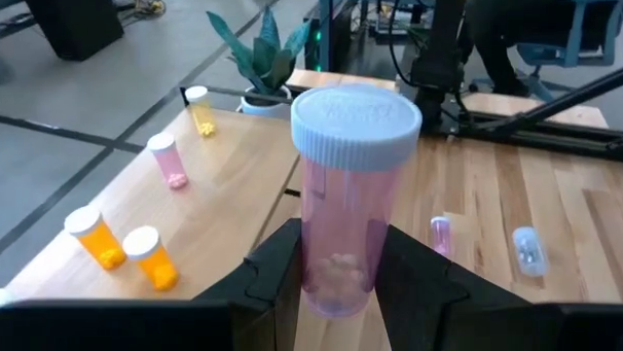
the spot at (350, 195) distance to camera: 73 mm
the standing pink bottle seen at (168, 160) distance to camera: 352 mm
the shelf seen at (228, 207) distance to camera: 356 mm
